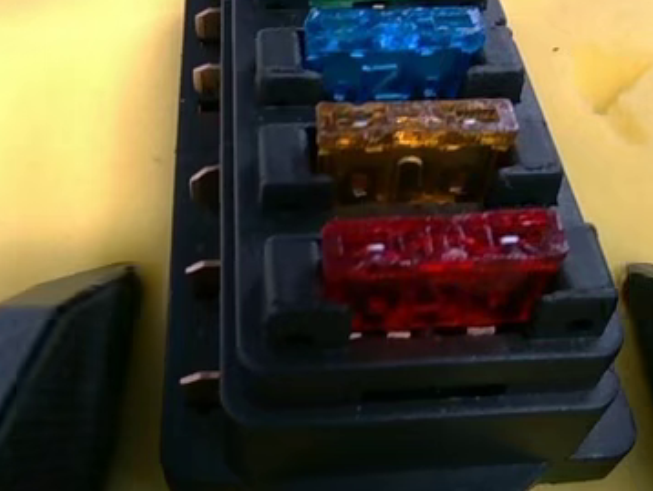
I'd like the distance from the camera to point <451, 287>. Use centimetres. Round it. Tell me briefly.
7 cm, roughly.
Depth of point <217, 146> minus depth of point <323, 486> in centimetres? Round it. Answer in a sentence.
Point <217, 146> is farther by 3 cm.
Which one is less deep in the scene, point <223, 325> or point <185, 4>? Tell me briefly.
Point <223, 325>, by the look of it.
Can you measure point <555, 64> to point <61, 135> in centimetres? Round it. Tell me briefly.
~9 cm
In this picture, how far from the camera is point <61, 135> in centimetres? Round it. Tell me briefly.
Roughly 12 cm from the viewpoint.
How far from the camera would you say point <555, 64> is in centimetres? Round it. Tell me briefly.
13 cm, roughly.
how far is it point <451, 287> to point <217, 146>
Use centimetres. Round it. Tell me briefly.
Somewhere around 5 cm.
